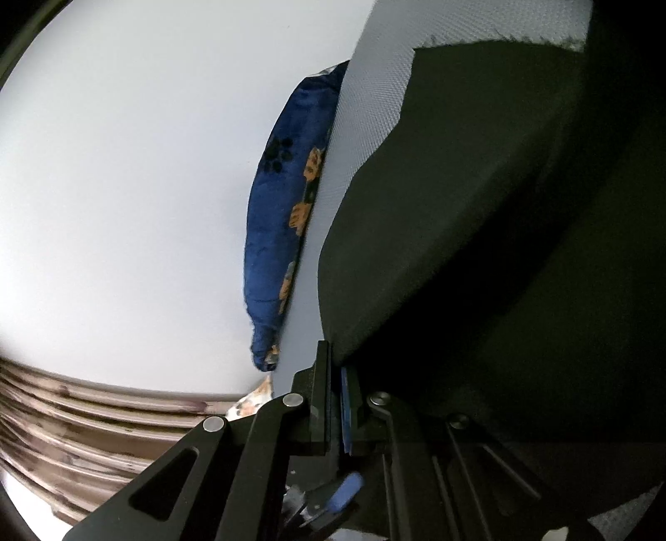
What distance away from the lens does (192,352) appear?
2.774 feet

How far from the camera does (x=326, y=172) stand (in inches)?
15.11

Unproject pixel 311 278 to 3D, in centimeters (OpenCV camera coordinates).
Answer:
(-3.9, -0.3, 44.9)

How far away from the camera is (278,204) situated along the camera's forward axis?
42.5 cm

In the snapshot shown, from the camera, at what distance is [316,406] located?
7.7 centimetres

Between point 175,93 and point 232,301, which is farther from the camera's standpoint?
point 232,301

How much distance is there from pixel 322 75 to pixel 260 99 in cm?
12.0

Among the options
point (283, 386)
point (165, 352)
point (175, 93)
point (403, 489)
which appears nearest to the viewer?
point (403, 489)

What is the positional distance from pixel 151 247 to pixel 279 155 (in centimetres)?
40.7

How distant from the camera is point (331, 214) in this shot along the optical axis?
36.2 centimetres

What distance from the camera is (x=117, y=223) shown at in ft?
1.42

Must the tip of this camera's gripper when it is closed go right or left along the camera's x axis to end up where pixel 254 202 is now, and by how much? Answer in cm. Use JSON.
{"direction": "left", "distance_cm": 14.6}

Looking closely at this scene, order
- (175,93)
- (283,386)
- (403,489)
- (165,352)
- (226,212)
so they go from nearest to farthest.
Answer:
(403,489), (175,93), (226,212), (283,386), (165,352)

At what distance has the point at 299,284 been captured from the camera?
521 millimetres

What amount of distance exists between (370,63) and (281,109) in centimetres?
19.4

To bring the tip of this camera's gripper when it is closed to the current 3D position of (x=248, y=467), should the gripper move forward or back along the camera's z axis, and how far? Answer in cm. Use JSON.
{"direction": "back", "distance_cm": 8.0}

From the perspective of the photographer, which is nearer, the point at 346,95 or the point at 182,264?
the point at 346,95

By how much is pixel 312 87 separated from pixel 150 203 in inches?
16.26

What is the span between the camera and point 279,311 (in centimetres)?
62.4

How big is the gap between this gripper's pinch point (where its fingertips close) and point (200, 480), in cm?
9.5

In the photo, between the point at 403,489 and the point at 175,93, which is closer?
the point at 403,489

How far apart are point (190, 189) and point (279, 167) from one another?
218 mm

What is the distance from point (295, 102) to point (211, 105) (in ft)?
0.53

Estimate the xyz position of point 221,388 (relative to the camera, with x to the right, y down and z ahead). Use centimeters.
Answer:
(-56.5, 54.7, 111.2)

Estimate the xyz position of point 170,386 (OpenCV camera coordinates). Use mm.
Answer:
(-814, 530, 1003)

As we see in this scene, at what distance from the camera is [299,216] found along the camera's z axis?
0.44 metres

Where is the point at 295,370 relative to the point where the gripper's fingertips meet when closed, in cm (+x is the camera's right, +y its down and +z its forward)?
(-8.7, 16.9, 42.4)
